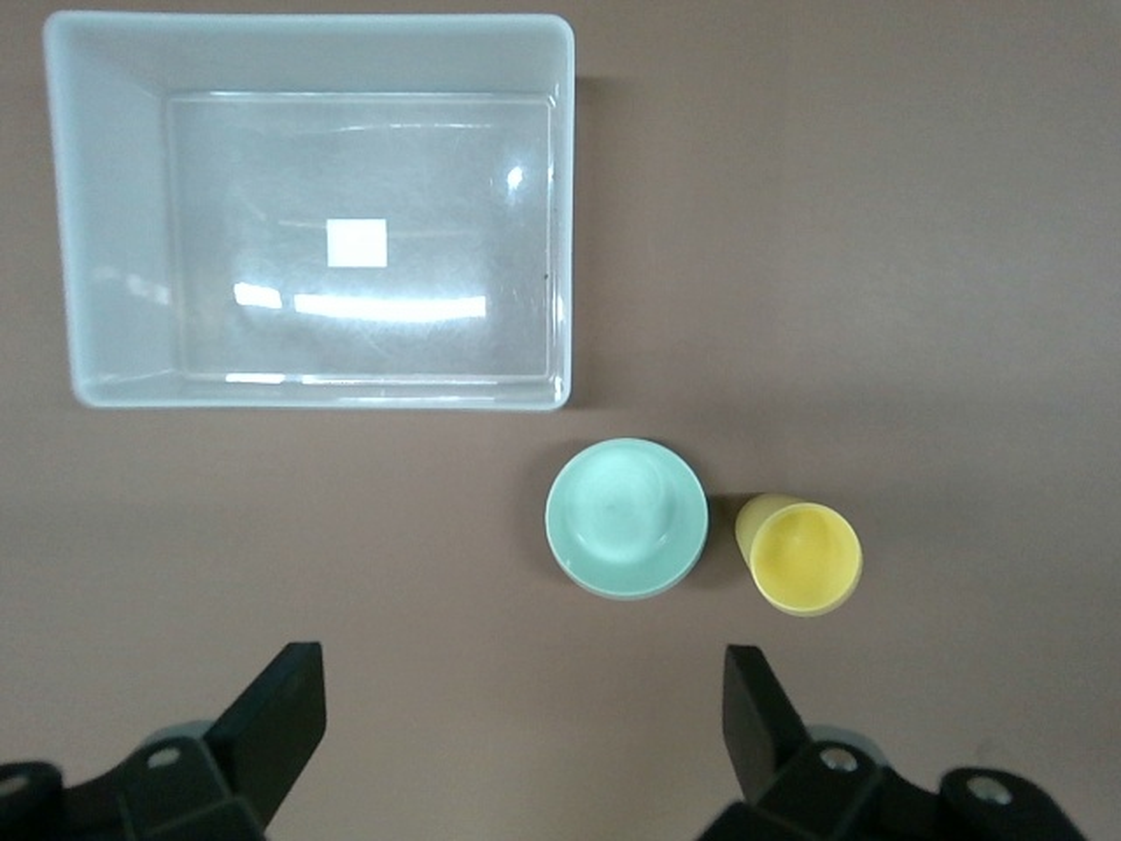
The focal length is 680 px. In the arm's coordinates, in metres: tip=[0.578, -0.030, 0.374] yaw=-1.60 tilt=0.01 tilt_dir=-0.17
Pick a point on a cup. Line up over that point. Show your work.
Cup: pixel (799, 554)
Where the gripper would land: (553, 469)
Gap right in the image: about 0.185 m
Gap up in the image: about -0.063 m
Image right, in the arm's axes = (cos(yaw), sin(yaw)) = (cos(-1.60), sin(-1.60)) = (-0.029, -1.000)
Image up, in the arm's axes = (-sin(yaw), cos(yaw)) = (1.000, -0.029)
Move = gap right * image right + gap up * image up = 0.185 * (-0.029, -1.000) + (-0.063) * (1.000, -0.029) = (-0.068, -0.183) m
New position = tip + move = (0.578, -0.030) + (-0.068, -0.183) = (0.510, -0.213) m
Distance to move = sqrt((-0.068)^2 + (-0.183)^2) = 0.195 m
Lined up already (within 0.02 m)? 0.195 >= 0.02, so no
